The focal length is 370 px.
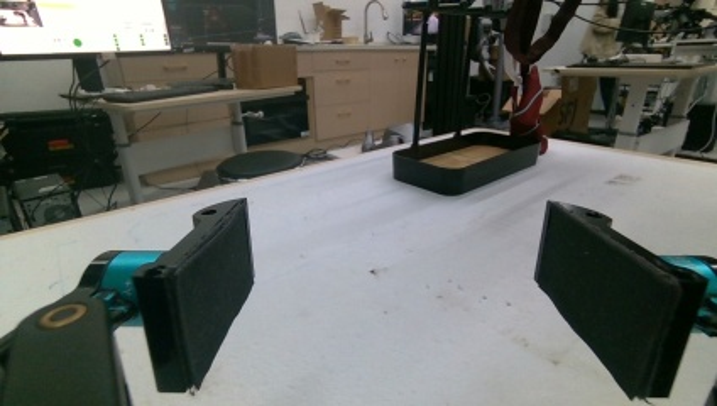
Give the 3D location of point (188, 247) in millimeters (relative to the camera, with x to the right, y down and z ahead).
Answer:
(-33, 9, 71)

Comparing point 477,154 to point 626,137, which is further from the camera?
point 626,137

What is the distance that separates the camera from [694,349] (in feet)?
0.61

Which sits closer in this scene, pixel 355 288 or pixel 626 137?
pixel 355 288

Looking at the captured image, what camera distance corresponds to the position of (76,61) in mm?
1414

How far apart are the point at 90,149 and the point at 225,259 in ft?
8.55

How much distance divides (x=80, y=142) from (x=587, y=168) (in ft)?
8.42

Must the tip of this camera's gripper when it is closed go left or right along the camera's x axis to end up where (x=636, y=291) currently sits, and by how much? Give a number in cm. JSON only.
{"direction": "right", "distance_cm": 4.1}

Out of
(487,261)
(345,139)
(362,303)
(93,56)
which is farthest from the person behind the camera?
(345,139)

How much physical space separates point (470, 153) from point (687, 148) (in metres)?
3.09

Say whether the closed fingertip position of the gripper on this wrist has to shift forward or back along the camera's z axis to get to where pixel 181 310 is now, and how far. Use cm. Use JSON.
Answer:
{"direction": "back", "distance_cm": 4.9}

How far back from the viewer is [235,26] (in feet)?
5.79

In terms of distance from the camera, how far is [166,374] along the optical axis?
0.219ft

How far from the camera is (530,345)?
19.0 centimetres

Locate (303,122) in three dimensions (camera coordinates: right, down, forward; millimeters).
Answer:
(-439, -639, 2923)

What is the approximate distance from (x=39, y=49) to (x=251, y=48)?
0.71 m

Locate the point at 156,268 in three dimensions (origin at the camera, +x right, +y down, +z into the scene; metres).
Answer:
(-0.036, 0.011, 0.064)

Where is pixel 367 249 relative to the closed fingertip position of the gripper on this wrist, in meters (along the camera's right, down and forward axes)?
(-0.003, 0.029, 0.173)

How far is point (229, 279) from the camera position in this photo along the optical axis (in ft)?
0.28

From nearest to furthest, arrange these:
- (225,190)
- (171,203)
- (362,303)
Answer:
(362,303) < (171,203) < (225,190)

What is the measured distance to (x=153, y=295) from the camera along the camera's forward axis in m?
0.06

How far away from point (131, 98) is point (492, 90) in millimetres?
3066

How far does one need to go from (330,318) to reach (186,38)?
1829 mm

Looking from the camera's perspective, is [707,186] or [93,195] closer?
[707,186]

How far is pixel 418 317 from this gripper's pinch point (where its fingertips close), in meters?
0.12

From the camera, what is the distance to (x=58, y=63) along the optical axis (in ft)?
7.24

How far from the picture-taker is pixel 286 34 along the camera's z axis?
2786mm
